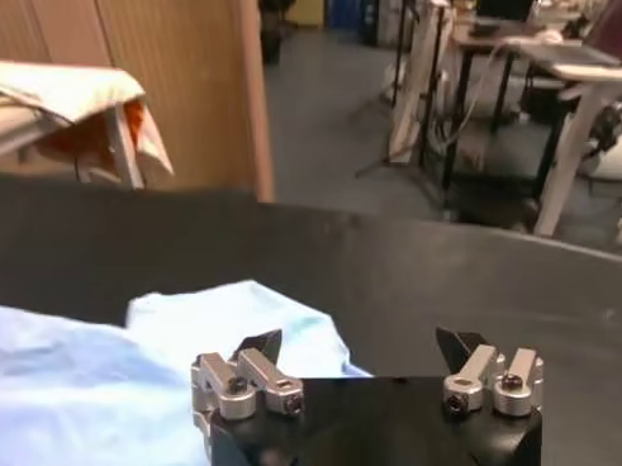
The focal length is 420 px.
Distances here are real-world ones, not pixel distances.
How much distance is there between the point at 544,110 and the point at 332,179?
202.4 centimetres

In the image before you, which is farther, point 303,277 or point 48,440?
point 303,277

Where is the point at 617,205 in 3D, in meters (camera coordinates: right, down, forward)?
(1.615, -0.144, 2.068)

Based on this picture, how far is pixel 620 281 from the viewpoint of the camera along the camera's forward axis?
0.379 meters

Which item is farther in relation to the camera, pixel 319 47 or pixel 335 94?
pixel 319 47

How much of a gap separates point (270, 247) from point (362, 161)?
7.324 feet

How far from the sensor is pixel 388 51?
17.285ft

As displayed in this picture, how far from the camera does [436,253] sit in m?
0.421

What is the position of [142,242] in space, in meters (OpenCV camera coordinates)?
(-0.176, 0.010, 0.450)

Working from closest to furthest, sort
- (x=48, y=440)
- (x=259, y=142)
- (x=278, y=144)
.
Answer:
(x=48, y=440) → (x=259, y=142) → (x=278, y=144)

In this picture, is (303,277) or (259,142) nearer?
(303,277)

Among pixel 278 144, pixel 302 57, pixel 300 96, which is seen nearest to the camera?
pixel 278 144

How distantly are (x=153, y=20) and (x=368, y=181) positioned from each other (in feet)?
4.183

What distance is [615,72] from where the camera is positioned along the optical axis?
111.6cm

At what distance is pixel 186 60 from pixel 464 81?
1.213m

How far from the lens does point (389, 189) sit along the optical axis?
2.262m

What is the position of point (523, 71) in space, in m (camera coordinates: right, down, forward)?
(1.950, -1.479, 3.683)

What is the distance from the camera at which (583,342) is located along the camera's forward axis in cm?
32.0

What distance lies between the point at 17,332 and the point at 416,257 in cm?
35.0

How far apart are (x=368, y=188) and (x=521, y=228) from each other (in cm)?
81.5

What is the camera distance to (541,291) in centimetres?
37.0

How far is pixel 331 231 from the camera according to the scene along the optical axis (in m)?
0.460

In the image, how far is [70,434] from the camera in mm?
271
